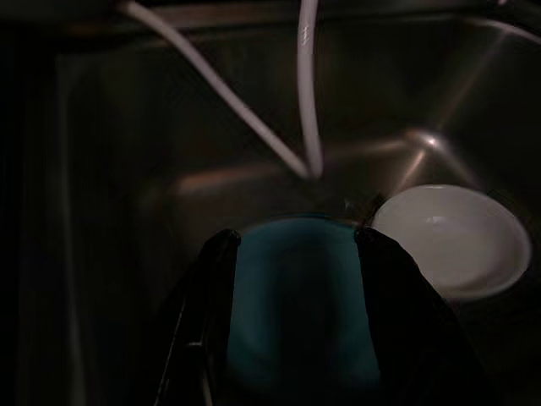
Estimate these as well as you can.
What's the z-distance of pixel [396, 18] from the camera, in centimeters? It's about 37.2 centimeters away.
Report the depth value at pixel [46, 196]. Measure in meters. Roughly 0.188 meters from the viewpoint.
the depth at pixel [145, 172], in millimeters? Its depth is about 368 millimeters.
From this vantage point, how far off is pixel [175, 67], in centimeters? About 30.6 centimeters.
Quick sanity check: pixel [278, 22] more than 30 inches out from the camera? No
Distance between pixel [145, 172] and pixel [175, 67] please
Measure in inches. That's roughly 4.7 inches.
